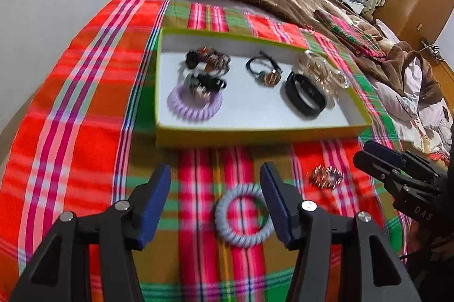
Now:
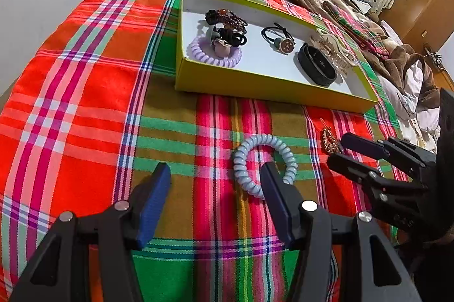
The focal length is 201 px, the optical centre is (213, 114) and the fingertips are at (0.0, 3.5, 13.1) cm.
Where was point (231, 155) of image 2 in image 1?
[213, 208]
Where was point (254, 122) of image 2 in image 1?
[236, 172]
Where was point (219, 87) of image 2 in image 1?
[198, 142]
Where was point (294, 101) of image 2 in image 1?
[279, 141]
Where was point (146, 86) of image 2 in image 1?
[130, 145]
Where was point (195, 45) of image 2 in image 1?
[174, 96]
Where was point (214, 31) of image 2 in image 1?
[193, 78]
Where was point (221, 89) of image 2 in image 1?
[202, 143]
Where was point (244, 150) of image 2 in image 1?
[224, 203]
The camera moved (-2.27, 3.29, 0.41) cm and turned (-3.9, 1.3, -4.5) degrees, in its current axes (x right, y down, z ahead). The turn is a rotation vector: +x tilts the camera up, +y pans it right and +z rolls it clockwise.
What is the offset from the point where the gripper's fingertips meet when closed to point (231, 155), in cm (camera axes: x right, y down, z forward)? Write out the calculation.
Same point in image 1: (213, 208)
Lens distortion: too large to triangulate
Depth ≈ 14.9 cm
Right of the camera = (x - centre x) * depth / focal length = (231 - 213) * 14.9 / 201 = 1.3 cm
Down from the camera = (y - centre y) * depth / focal length = (155 - 114) * 14.9 / 201 = 3.0 cm
From the fingertips = (right, down, depth) - fingertips = (1.3, 3.0, 14.9) - (0.0, 3.5, 13.1) = (1.3, -0.5, 1.8) cm
Would the fingertips close on that exact spot? no
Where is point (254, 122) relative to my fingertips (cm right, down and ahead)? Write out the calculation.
Same point in image 1: (236, 172)
Lens distortion: small
With the camera's turn undone = (236, 172) rotated by (3.9, -1.3, 4.5) degrees = (227, 159)
Parallax in y = 159 - 122 = 37 px
Pixels from centre = 159 - 114 = 45 px
Depth = (focal length * move down - pixels from centre * move ahead) / parallax = (201 * 3.29 - 45 * 0.41) / 37 = (661.29 - 18.45) / 37 = 642.84 / 37 = 17.4 cm
Right of the camera = (x - centre x) * depth / focal length = (254 - 213) * 17.4 / 201 = 3.5 cm
Down from the camera = (y - centre y) * depth / focal length = (122 - 114) * 17.4 / 201 = 0.7 cm
From the fingertips = (right, down, depth) - fingertips = (3.5, 0.7, 17.4) - (0.0, 3.5, 13.1) = (3.5, -2.8, 4.3) cm
Would the fingertips close on that exact spot? no
